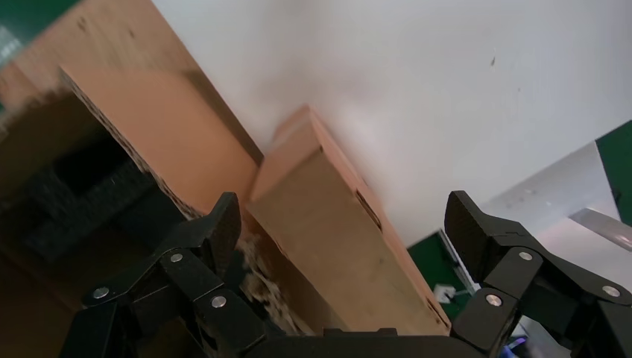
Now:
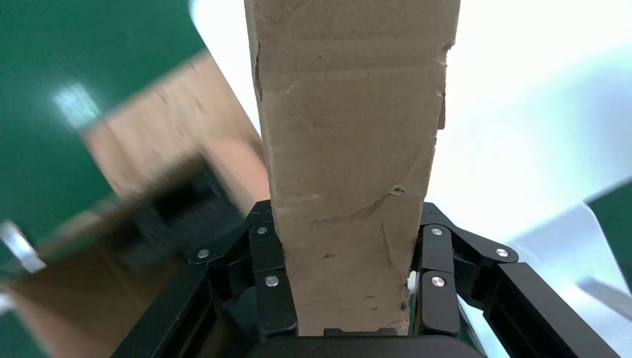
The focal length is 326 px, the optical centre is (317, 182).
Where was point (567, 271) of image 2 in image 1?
[562, 206]
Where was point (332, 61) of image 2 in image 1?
moved
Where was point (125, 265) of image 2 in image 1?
[33, 252]
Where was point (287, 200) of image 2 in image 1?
moved
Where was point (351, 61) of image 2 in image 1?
moved
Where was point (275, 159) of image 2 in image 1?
moved
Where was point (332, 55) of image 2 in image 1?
moved
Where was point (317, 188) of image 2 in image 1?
moved
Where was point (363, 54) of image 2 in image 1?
moved
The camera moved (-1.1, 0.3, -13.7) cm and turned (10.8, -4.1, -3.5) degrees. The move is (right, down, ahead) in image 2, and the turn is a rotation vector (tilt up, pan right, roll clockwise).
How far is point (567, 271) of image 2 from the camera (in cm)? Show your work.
Match in image 1: (562, 206)
Lens distortion: small
With the camera's turn undone = (562, 206) rotated by (-10.8, 4.1, 3.5) degrees = (607, 290)
Disparity in x = 607 − 567 = 40 px
Pixels from centre = 607 − 317 = 290 px
Depth = (focal length × move right − pixels from centre × move ahead) / disparity = (326 × (-1.1) − 290 × (-13.7)) / 40 = (-358.6 − (-3973)) / 40 = 3614.4 / 40 = 90.4 cm
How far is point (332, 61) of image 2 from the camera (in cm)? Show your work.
Match in image 1: it moved, so can't triangulate
Depth by eye ≈ 9.2 cm
